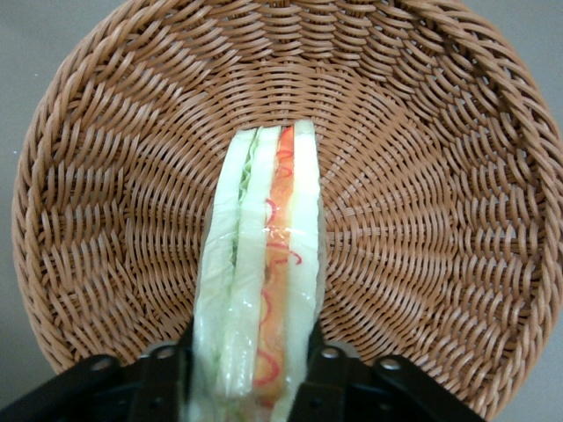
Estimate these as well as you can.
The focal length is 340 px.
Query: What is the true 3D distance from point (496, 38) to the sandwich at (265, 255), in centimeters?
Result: approx. 15.2 cm
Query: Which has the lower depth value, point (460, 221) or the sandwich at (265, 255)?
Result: the sandwich at (265, 255)
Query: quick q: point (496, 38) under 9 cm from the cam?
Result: no
